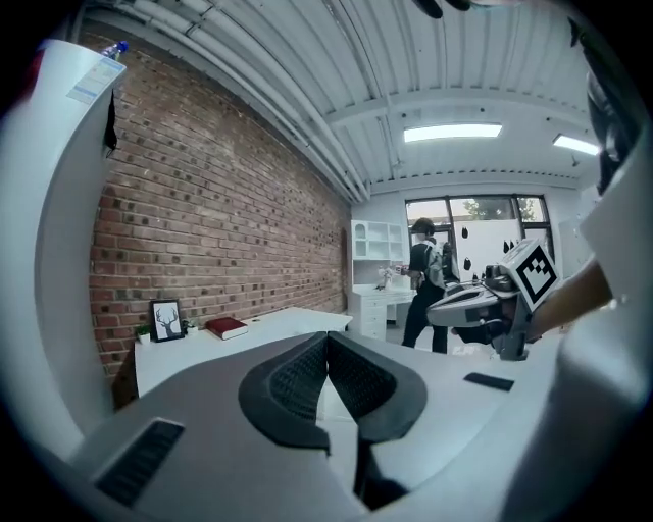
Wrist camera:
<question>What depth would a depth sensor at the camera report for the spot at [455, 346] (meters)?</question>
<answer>about 1.64 m</answer>
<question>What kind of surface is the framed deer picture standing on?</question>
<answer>It is standing on a white desk or countertop.</answer>
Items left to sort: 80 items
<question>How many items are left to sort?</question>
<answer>80 items</answer>
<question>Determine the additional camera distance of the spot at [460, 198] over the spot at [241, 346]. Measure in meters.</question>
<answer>about 1.84 m</answer>
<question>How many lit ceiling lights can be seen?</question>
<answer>Two</answer>
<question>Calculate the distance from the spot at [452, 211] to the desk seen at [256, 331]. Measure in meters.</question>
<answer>about 3.76 m</answer>
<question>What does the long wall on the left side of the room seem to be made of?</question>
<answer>Red brick</answer>
